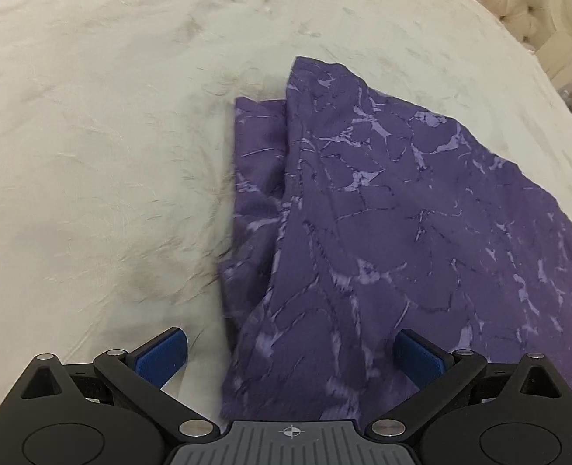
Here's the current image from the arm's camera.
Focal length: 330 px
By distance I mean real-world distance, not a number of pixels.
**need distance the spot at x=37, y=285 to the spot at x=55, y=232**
3.0 cm

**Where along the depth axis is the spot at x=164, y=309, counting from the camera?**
15.8 cm

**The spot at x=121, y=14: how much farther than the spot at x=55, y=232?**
7.5 cm

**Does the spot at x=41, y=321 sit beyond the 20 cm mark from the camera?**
no

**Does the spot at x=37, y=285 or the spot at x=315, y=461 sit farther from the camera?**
the spot at x=37, y=285

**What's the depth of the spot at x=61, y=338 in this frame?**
12.7 cm

